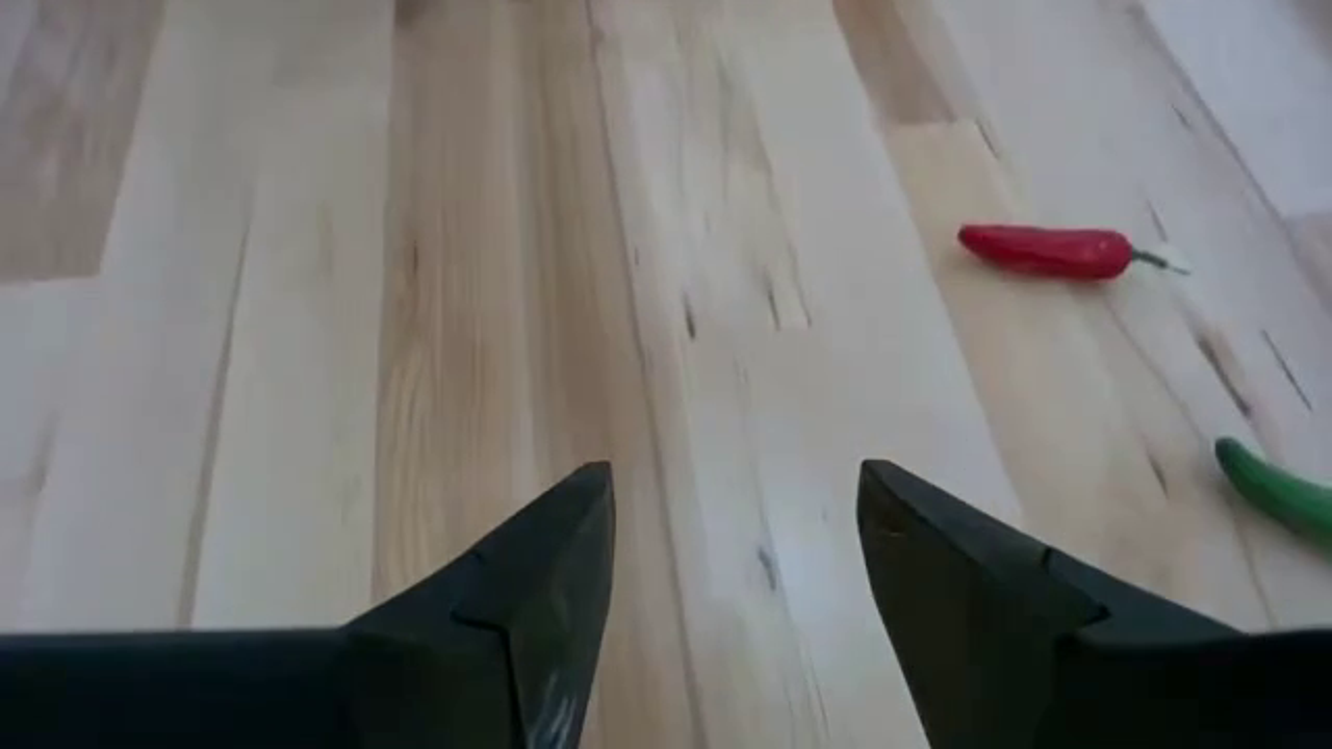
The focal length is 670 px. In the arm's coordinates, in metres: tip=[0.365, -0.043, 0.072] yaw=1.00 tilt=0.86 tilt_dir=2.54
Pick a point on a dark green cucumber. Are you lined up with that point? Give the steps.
Dark green cucumber: at (1278, 492)
Spot straight below the gripper: (708, 588)
Offset right in the picture ≈ 0.154 m
Offset up in the picture ≈ 0.024 m
Picture right, in the arm's axes = (cos(yaw), sin(yaw)) = (cos(1.00), sin(1.00)) = (0.540, 0.841)
Picture up, in the arm's axes = (-sin(yaw), cos(yaw)) = (-0.841, 0.540)
Move = offset right · picture right + offset up · picture up = 0.154 · (0.540, 0.841) + 0.024 · (-0.841, 0.540) = (0.063, 0.142) m
Goal = tip + move = (0.365, -0.043) + (0.063, 0.142) = (0.428, 0.099) m
Length of the move = √(0.063² + 0.142²) = 0.155 m
Lined up (within 0.02 m)? 0.155 ≥ 0.02, so no
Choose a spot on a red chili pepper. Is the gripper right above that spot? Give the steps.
Red chili pepper: at (1066, 252)
Spot straight below the gripper: (708, 588)
Offset right in the picture ≈ 0.115 m
Offset up in the picture ≈ 0.101 m
Picture right, in the arm's axes = (cos(yaw), sin(yaw)) = (cos(1.00), sin(1.00)) = (0.540, 0.841)
Picture up, in the arm's axes = (-sin(yaw), cos(yaw)) = (-0.841, 0.540)
Move = offset right · picture right + offset up · picture up = 0.115 · (0.540, 0.841) + 0.101 · (-0.841, 0.540) = (-0.023, 0.151) m
Goal = tip + move = (0.365, -0.043) + (-0.023, 0.151) = (0.342, 0.108) m
Length of the move = √((-0.023)² + 0.151²) = 0.153 m
Lined up (within 0.02 m)? 0.153 ≥ 0.02, so no
